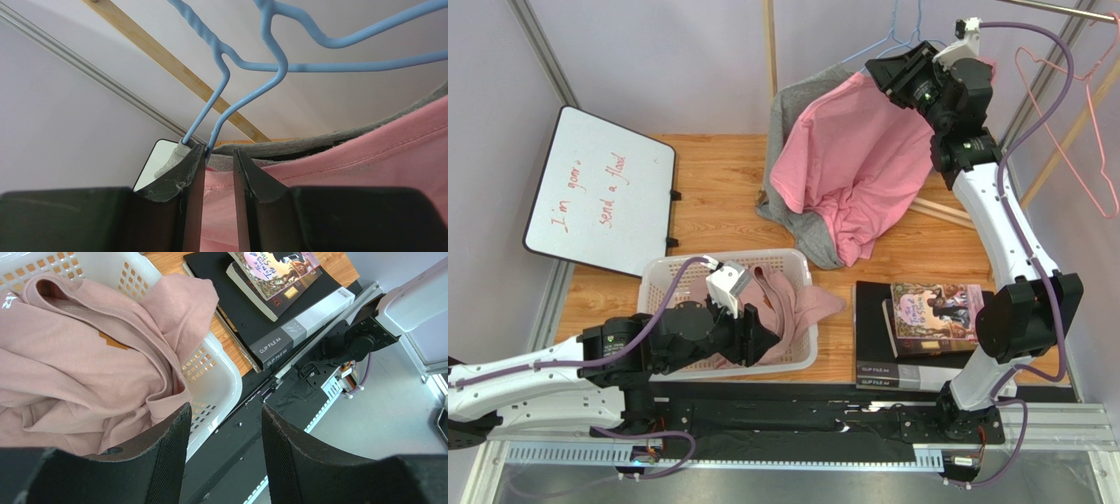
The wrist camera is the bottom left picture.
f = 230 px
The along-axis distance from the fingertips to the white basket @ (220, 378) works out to 11 centimeters.
